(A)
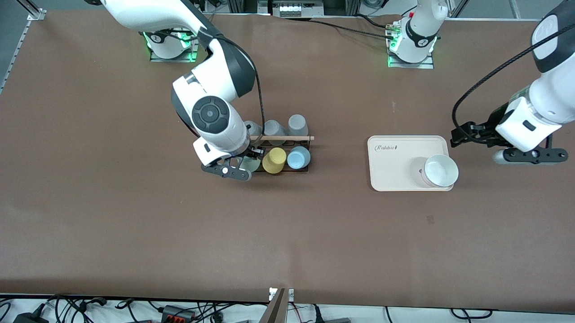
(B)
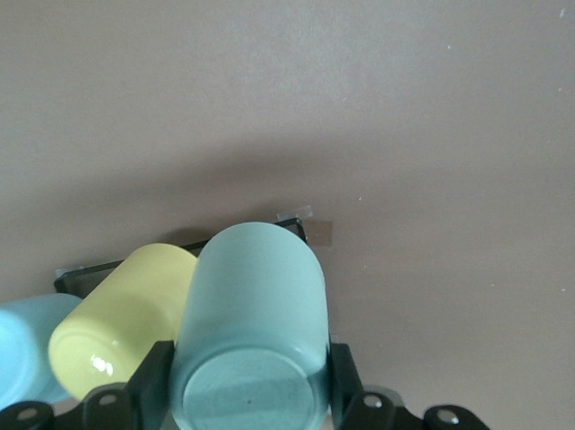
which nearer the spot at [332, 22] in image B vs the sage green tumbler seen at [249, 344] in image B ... The sage green tumbler seen at [249, 344] in image B.
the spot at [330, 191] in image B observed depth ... 341 mm.
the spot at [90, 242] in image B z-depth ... 346 mm.
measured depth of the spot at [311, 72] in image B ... 314 mm.
